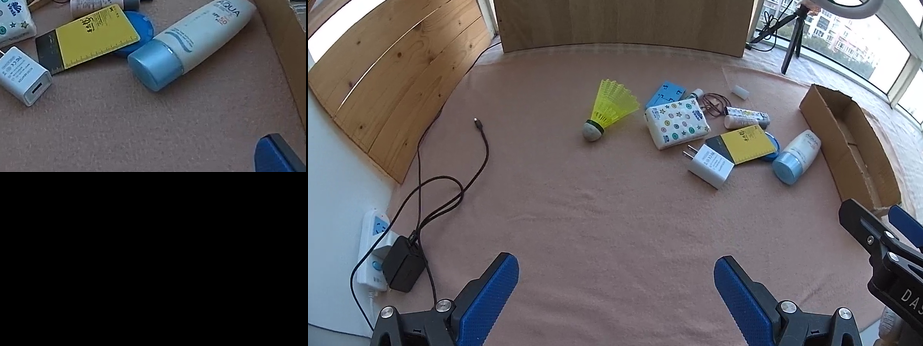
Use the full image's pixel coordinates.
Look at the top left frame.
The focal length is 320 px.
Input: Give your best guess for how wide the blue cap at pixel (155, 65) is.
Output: 3.7 cm.
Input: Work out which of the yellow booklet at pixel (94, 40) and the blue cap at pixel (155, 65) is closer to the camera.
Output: The blue cap.
